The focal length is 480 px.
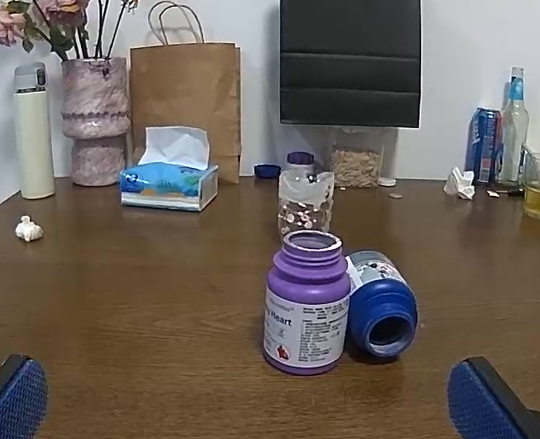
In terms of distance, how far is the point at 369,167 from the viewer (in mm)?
869

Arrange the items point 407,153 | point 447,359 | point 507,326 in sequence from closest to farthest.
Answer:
point 447,359 < point 507,326 < point 407,153

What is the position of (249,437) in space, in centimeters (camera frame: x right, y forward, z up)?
(-1.2, 27.7, -13.6)

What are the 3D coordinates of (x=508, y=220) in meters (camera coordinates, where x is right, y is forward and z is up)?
(0.399, 0.726, -0.001)

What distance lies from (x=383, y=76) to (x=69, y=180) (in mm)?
619

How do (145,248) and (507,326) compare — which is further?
(145,248)

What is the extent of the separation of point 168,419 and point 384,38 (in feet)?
2.286

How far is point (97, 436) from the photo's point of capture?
264 millimetres

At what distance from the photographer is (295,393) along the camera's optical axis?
32.0 centimetres

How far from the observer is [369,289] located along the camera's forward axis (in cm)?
35.4

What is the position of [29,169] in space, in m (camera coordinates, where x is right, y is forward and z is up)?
(-0.405, 0.731, 0.086)

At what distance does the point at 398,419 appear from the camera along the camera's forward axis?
29.3 cm

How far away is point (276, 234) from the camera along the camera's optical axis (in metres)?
0.627

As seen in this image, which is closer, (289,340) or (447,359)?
(289,340)

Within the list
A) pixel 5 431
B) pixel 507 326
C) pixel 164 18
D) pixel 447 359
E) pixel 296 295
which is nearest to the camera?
pixel 5 431

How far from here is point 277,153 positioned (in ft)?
3.092

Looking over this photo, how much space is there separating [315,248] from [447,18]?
766mm

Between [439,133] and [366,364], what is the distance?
72.1 cm

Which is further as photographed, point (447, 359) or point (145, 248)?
point (145, 248)

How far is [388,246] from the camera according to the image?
60.1cm

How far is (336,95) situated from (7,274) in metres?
0.588

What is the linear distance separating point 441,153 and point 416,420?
0.776 metres

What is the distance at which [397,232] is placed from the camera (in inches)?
25.70
